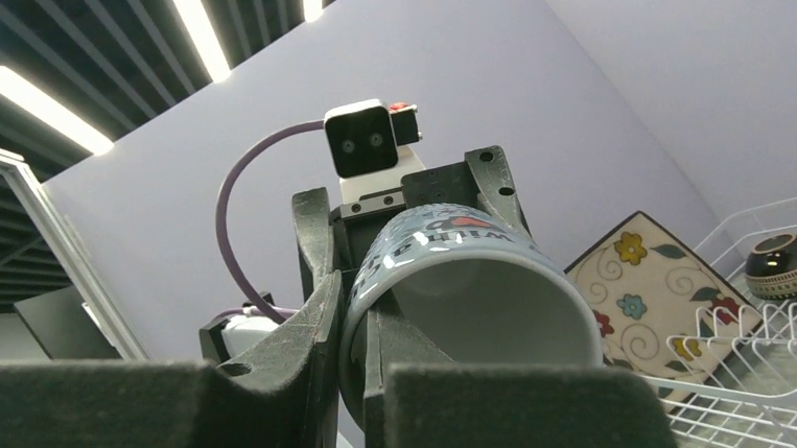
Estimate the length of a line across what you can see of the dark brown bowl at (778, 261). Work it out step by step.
True size: about 9.0 cm
Edges: (777, 235), (777, 299)
Size in the image = 299 - 235 = 64 px
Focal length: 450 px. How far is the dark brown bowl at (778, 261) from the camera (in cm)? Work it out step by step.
Depth = focal length * true size / size in the image = 450 * 9.0 / 64 = 63.3 cm
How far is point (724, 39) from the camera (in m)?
0.64
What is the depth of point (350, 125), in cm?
28.4
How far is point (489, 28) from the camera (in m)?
0.89
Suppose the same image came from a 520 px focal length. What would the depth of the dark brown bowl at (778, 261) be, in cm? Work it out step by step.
Depth = focal length * true size / size in the image = 520 * 9.0 / 64 = 73.1 cm
